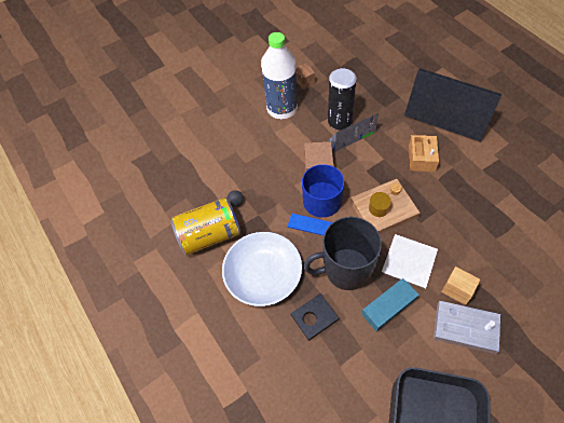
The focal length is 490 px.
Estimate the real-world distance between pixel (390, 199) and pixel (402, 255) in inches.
4.4in.
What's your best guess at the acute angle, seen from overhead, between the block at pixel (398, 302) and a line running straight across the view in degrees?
36 degrees.
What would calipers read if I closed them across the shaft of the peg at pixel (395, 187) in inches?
0.8in.
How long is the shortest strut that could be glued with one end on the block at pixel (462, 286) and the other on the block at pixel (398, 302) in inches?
1.9in.
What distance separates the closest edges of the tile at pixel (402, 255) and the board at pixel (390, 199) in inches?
0.5in.
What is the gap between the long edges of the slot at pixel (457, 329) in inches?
0.6in.
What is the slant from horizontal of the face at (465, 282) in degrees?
0 degrees.
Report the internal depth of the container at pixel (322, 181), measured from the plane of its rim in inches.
2.3in.
